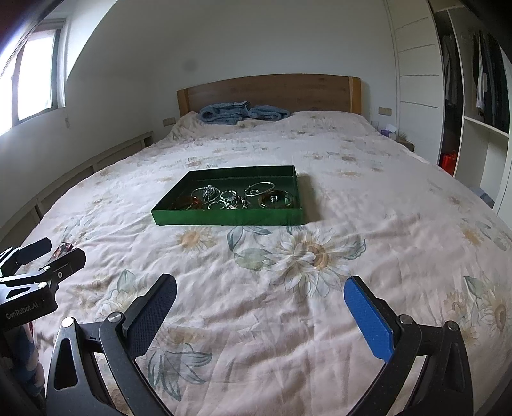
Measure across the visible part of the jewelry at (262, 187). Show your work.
Real size ≈ 7.7 cm
Edge pixels: (244, 193), (274, 184)
Apparent size = √((274 - 244)² + (193 - 184)²) = 31 px
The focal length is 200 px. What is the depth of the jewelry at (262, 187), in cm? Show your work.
Distance from the camera = focal length × real size / apparent size = 200 × 7.7 / 31 = 49.7 cm
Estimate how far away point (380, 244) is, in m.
0.274
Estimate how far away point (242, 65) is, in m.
1.517
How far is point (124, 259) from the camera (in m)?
0.295
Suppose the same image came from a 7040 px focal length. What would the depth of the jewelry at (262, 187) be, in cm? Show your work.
Distance from the camera = focal length × real size / apparent size = 7040 × 7.7 / 31 = 1748.6 cm
